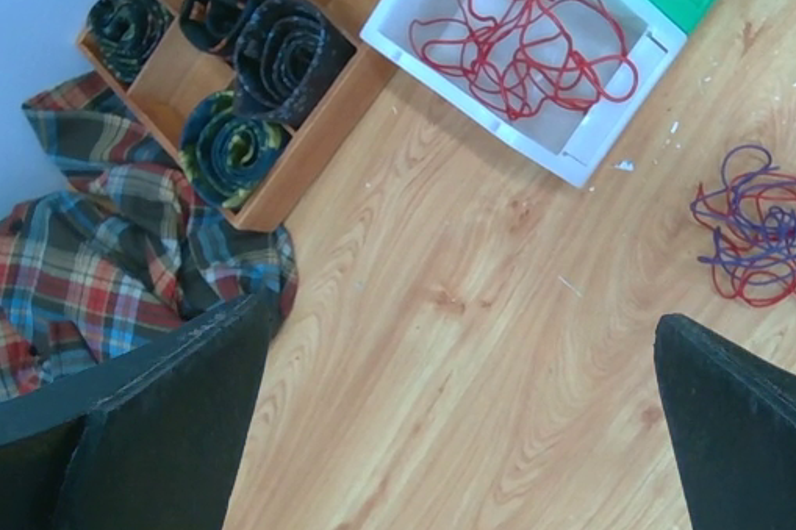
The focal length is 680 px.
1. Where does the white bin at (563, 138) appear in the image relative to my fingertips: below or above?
above
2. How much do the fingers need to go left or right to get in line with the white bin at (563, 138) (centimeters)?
6.7 cm to the right
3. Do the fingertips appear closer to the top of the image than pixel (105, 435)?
yes
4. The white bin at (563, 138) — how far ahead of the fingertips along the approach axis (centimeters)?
27.9 cm
